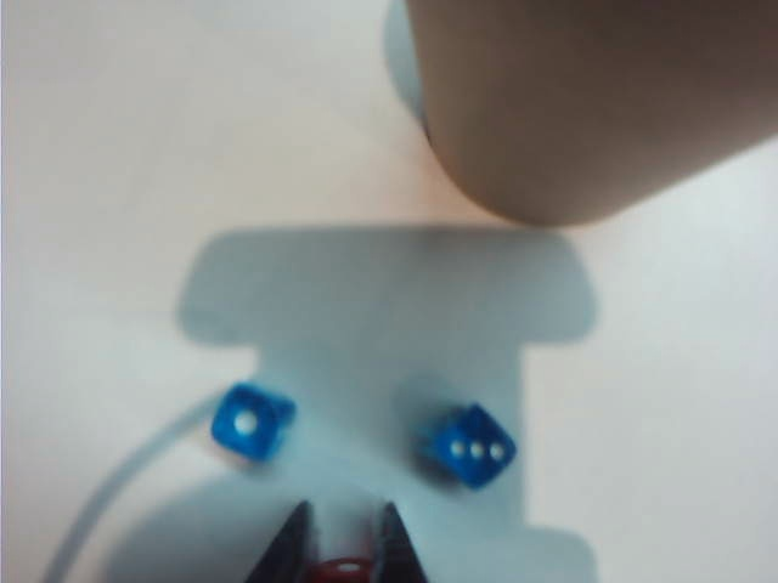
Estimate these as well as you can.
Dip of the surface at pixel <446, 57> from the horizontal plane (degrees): 83°
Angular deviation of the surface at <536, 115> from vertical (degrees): 7°
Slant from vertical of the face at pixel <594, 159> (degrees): 6°
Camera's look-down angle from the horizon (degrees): 81°
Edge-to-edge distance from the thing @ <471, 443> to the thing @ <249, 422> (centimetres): 2.6 centimeters
